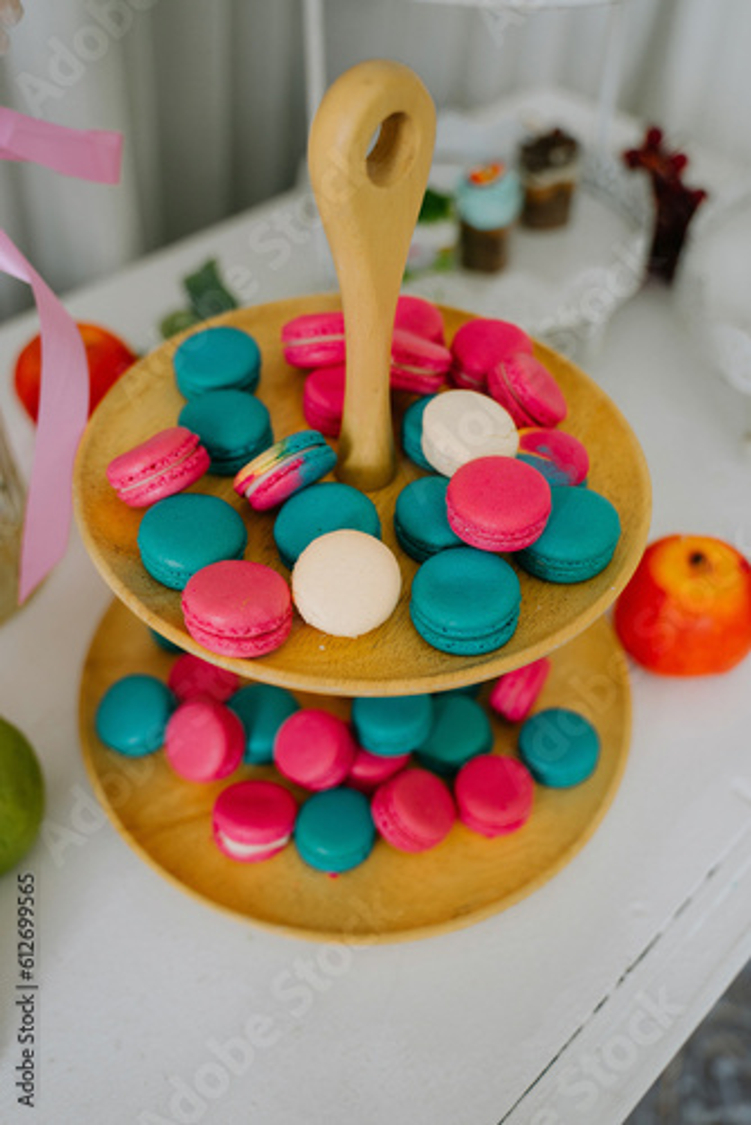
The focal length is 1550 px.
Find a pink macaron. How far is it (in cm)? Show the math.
Position in the image: (237, 608)
Endpoints: (183, 599), (291, 617)
Size in pixels = √((291 - 183)² + (617 - 599)²) = 109 px
True size ≈ 4.2 cm
Depth = focal length × true size / size in pixels = 1550 × 4.2 / 109 = 59.7 cm
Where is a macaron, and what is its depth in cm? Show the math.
Position in the image: (189, 536)
Endpoints: (140, 554), (241, 518)
Size in pixels = √((241 - 140)² + (554 - 518)²) = 107 px
True size ≈ 4.3 cm
Depth = focal length × true size / size in pixels = 1550 × 4.3 / 107 = 62.3 cm
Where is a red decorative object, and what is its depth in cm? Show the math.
Position in the image: (666, 199)
Endpoints: (655, 127), (671, 280)
Size in pixels = √((671 - 655)² + (280 - 127)²) = 154 px
True size ≈ 10.2 cm
Depth = focal length × true size / size in pixels = 1550 × 10.2 / 154 = 102.7 cm
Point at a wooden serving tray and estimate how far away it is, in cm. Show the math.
Position in the image: (399, 635)
Endpoints: (75, 487), (632, 568)
Size in pixels = √((632 - 75)² + (568 - 487)²) = 563 px
True size ≈ 22.8 cm
Depth = focal length × true size / size in pixels = 1550 × 22.8 / 563 = 62.8 cm
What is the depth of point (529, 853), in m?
0.723
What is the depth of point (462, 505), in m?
0.610
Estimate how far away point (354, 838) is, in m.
0.705
